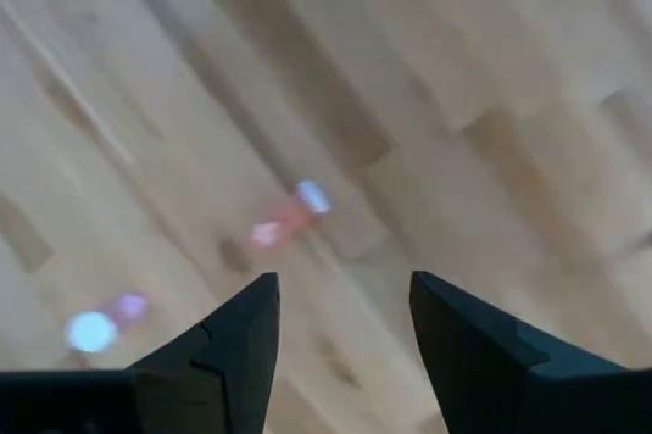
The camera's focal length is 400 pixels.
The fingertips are 20.0 centimetres off the table.
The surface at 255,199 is 0.0 centimetres above the table.
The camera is 30.6 centimetres above the table.
